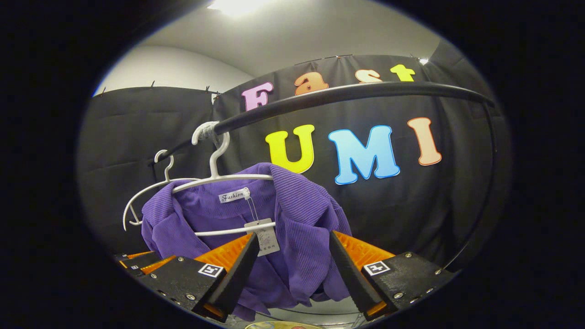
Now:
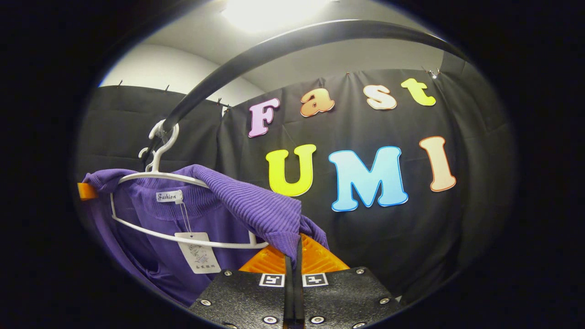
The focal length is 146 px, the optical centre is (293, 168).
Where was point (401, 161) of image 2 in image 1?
[392, 139]
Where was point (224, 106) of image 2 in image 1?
[213, 93]
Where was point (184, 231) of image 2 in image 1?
[251, 221]
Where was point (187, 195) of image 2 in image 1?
[254, 190]
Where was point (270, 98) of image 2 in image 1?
[262, 83]
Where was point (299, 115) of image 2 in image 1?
[294, 98]
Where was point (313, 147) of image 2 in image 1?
[312, 127]
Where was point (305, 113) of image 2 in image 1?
[300, 96]
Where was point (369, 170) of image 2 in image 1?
[365, 146]
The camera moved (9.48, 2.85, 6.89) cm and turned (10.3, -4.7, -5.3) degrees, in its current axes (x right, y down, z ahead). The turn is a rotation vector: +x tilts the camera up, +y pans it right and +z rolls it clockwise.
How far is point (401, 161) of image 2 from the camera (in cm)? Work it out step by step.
Match in image 1: (392, 139)
Lens distortion: too large to triangulate
Depth ≈ 59.6 cm
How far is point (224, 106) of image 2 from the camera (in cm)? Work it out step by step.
Match in image 1: (213, 93)
Lens distortion: too large to triangulate
Depth ≈ 150.7 cm
